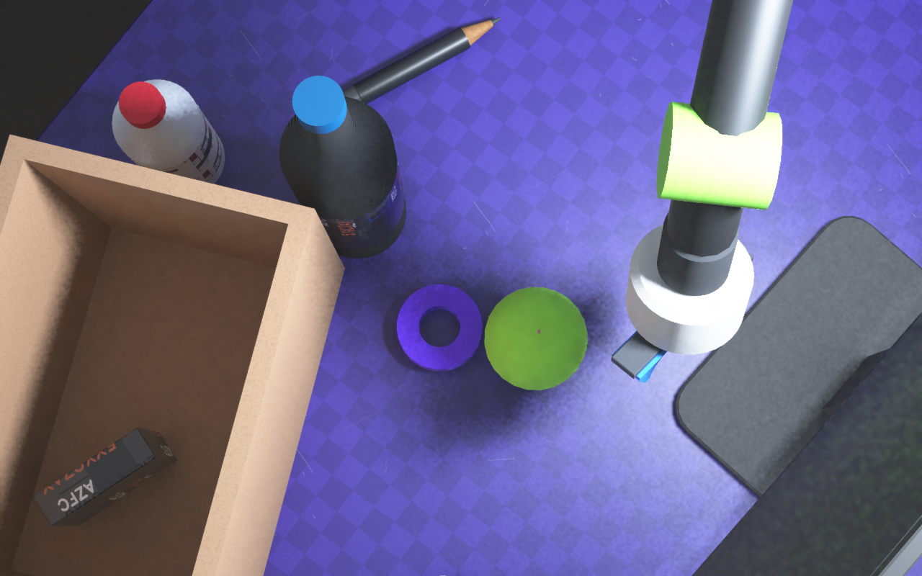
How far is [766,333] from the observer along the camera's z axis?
1.053 m

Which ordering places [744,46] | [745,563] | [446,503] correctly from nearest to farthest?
1. [744,46]
2. [745,563]
3. [446,503]

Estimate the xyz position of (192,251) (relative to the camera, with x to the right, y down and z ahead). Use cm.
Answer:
(-21.1, -2.9, 107.1)

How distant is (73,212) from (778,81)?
1.830ft

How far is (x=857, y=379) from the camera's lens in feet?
3.318

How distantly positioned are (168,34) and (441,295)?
31.1cm

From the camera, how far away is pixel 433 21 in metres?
1.103

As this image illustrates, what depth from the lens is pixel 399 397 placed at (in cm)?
105.5

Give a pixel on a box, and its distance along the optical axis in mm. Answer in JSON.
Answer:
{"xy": [104, 478], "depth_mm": 971}

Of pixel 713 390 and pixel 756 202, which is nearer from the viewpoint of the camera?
pixel 756 202

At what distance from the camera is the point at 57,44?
61.09 inches

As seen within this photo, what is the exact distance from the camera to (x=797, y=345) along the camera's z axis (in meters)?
1.051

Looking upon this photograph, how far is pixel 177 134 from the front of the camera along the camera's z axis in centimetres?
96.5

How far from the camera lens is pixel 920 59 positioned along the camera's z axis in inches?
43.19

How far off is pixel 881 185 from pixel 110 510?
2.145 feet

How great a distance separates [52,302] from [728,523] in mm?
530

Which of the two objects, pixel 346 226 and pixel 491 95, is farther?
pixel 491 95

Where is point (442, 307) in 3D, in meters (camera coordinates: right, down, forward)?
(-0.014, 0.015, 1.053)
